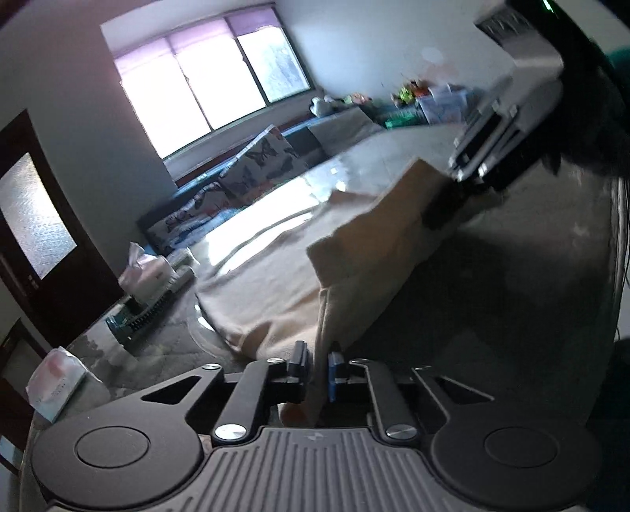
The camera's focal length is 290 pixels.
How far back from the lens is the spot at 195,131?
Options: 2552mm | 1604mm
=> 2552mm
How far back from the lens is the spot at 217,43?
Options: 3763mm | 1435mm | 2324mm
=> 2324mm
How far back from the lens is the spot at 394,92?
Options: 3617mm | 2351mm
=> 2351mm
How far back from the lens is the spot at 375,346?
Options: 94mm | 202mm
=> 202mm
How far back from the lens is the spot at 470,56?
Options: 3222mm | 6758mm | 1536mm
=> 1536mm
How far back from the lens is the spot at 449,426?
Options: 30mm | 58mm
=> 58mm
